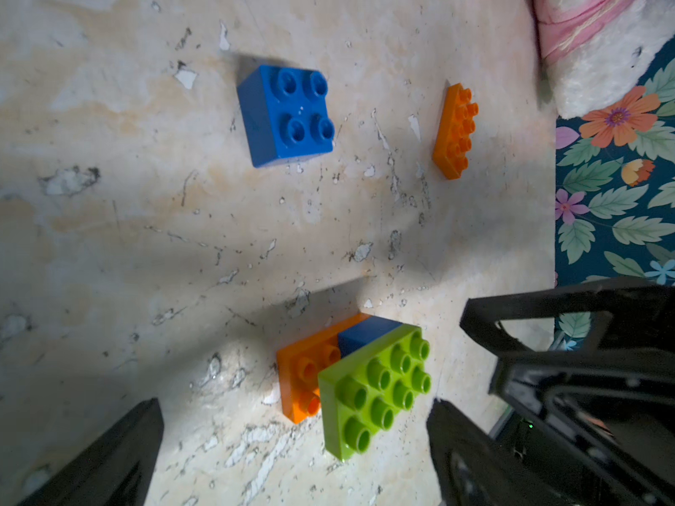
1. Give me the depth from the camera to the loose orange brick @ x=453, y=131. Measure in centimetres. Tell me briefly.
Somewhere near 23.5 centimeters.
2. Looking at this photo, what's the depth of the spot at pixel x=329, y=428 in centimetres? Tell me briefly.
Looks like 10.7 centimeters.
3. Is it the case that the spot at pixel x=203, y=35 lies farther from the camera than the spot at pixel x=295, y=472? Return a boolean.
false
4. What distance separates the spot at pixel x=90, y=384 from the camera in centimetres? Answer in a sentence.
It's roughly 7.9 centimeters from the lens.
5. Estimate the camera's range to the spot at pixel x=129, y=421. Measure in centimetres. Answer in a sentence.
It's 6.9 centimeters away.
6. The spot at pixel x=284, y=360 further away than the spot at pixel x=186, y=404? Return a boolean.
true
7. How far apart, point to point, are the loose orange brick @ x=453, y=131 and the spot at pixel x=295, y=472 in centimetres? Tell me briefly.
Best guess: 24.2 centimeters.
